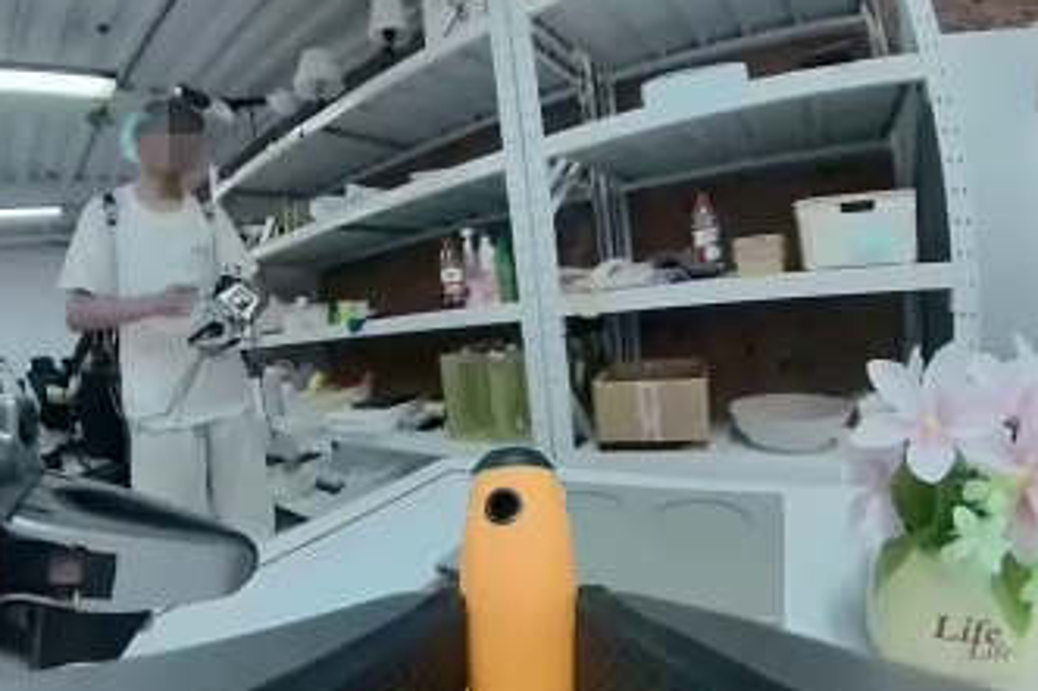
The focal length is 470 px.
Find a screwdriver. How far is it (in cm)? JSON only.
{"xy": [520, 576], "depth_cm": 10.3}
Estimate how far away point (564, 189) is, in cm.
130.8
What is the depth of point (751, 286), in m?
0.95
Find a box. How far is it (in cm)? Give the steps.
Location: (645, 404)
Edges: (594, 405), (706, 400)
Size in pixels = √((706 - 594)² + (405 - 400)²) = 112 px
Actual size ≈ 27.7 cm
Depth = focal length · actual size / size in pixels = 470 · 27.7 / 112 = 116.2 cm
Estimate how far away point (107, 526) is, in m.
0.14
